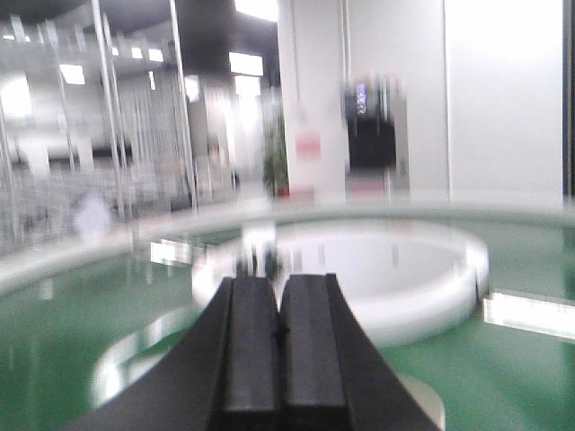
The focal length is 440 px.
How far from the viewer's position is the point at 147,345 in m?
0.661

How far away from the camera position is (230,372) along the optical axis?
0.086 m

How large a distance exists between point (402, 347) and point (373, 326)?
52 millimetres

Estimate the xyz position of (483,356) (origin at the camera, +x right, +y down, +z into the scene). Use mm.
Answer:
(254, 198, 552)

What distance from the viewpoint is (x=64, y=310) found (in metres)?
0.834

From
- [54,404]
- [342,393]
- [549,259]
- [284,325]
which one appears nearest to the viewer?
[342,393]

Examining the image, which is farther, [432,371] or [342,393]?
[432,371]

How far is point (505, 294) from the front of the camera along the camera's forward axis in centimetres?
73.1

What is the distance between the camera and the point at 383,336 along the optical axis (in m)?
0.633

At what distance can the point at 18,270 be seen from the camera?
104.3 centimetres

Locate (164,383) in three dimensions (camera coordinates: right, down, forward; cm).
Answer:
(-1.9, 3.2, 7.6)

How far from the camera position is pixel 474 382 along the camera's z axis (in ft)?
1.623

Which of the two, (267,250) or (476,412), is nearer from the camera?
(476,412)

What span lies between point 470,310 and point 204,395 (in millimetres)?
702

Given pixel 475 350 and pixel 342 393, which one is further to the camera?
pixel 475 350

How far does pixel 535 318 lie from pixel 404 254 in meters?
0.451

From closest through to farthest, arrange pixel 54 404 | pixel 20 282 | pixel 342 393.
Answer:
pixel 342 393 → pixel 54 404 → pixel 20 282

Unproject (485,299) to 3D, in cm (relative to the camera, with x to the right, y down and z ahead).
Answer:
(33.5, 16.7, 72.2)

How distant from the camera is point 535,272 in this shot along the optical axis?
0.816 metres

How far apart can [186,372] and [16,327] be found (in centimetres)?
83.7

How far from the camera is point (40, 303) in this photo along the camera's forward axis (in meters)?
0.879

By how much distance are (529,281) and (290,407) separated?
829 millimetres

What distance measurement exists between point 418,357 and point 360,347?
53.1cm
